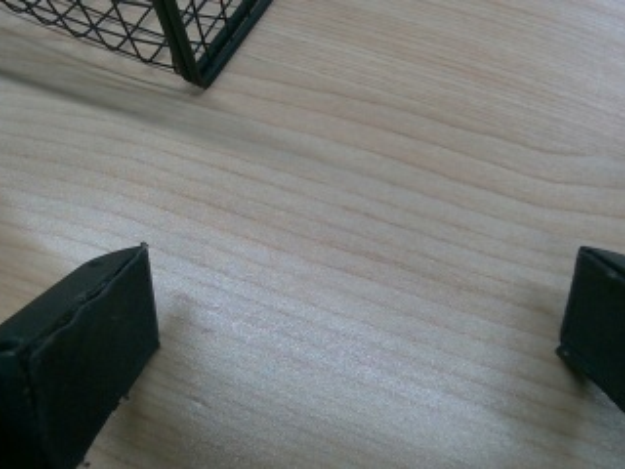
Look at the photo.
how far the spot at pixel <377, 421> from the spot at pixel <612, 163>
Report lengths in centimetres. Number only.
9.6
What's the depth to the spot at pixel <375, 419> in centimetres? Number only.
8.9
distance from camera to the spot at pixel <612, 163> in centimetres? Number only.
11.7
